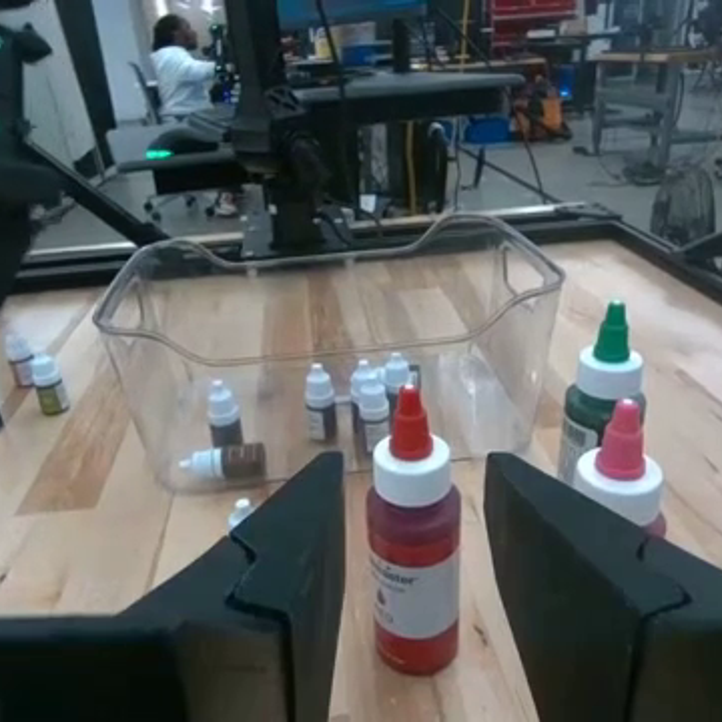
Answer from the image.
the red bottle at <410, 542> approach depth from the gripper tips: 9.4 cm.
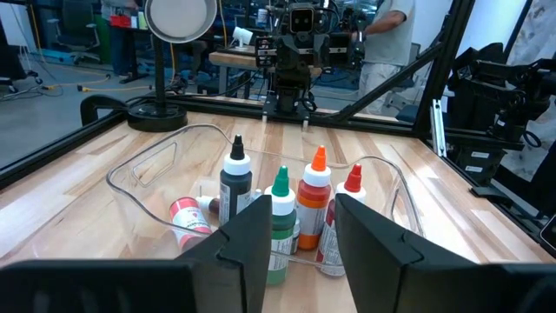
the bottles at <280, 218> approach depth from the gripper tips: 11.7 cm.
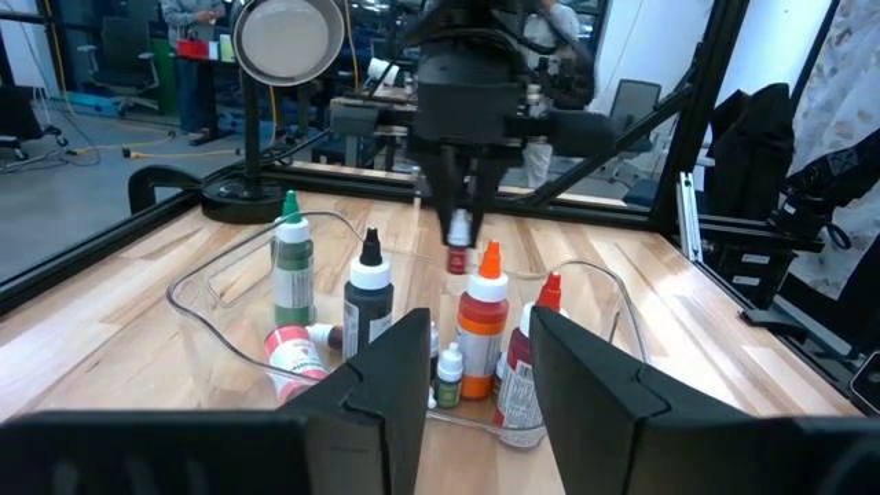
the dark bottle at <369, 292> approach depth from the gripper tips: 17.7 cm.
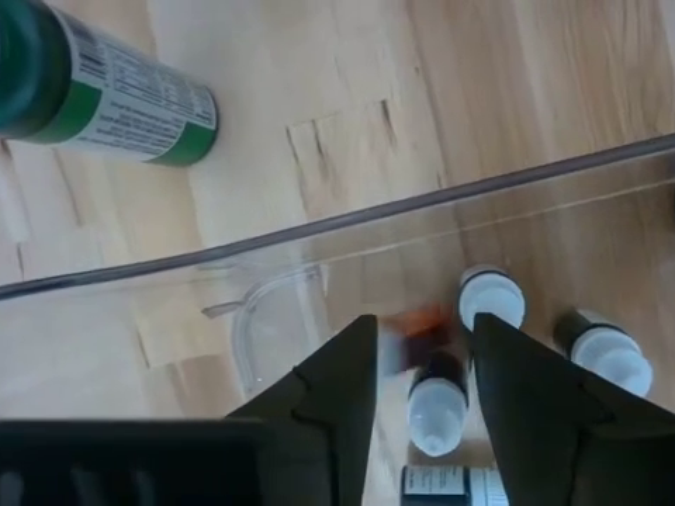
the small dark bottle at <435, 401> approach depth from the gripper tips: 1.1 cm.
